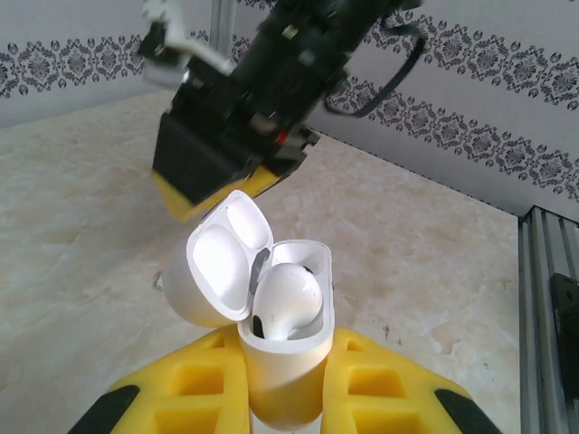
[INFO] the open charging case at [282, 357] depth estimate: 7.1 centimeters
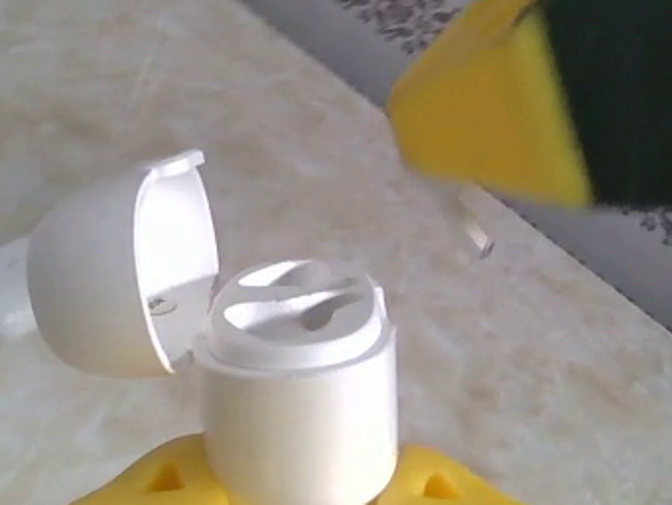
[INFO] the open white charging case at [294, 397] depth estimate: 7.4 centimeters
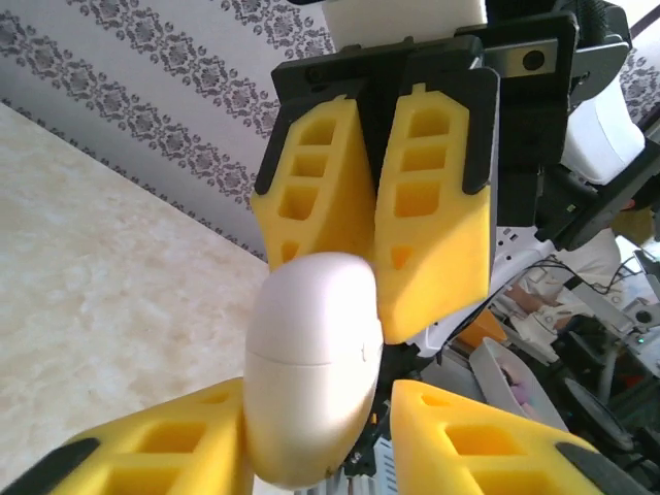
[INFO] the case at [309, 371] depth estimate: 7.0 centimeters
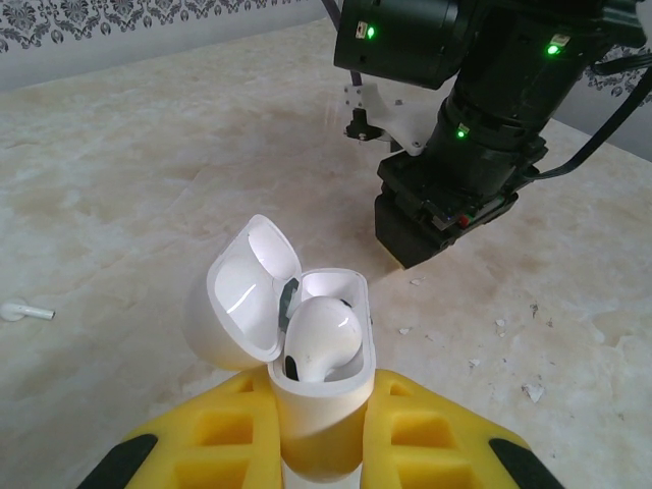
[INFO] the case at [322, 420] depth estimate: 7.3 centimeters
